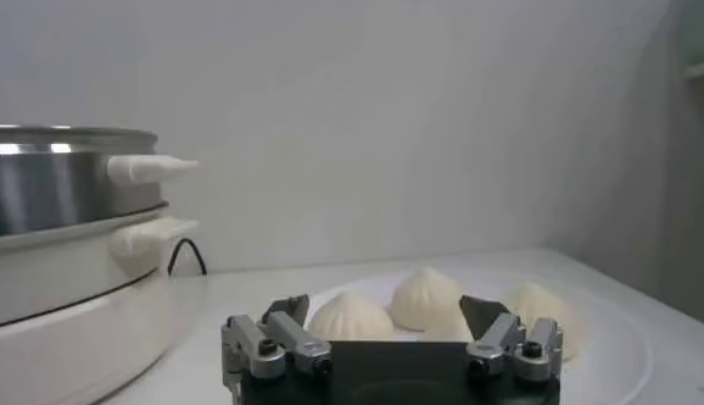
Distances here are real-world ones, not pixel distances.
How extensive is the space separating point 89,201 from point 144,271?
76 mm

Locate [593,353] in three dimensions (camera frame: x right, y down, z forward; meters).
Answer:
(0.181, 0.112, 0.288)

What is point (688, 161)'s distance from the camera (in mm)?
631

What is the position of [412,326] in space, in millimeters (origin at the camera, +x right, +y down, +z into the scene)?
(55, 112, 358)

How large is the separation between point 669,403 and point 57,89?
29.53 inches

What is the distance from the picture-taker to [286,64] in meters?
0.588

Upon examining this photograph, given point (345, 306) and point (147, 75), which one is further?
point (147, 75)

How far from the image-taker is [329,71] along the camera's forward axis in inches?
23.36

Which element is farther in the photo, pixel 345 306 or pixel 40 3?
pixel 40 3

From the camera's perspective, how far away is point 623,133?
0.622 meters

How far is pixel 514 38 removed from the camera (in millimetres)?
592

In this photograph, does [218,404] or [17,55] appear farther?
[17,55]

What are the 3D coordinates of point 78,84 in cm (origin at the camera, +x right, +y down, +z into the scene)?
(-38.0, -16.3, 57.2)

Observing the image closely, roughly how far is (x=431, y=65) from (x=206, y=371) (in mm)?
494

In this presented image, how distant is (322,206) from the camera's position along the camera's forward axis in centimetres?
63.0

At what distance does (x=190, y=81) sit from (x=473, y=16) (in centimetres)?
41.8

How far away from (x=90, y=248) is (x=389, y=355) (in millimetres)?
241

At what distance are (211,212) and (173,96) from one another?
174mm

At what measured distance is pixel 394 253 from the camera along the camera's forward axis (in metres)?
0.636

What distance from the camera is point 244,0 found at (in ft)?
1.852

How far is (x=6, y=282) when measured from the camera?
25.2cm
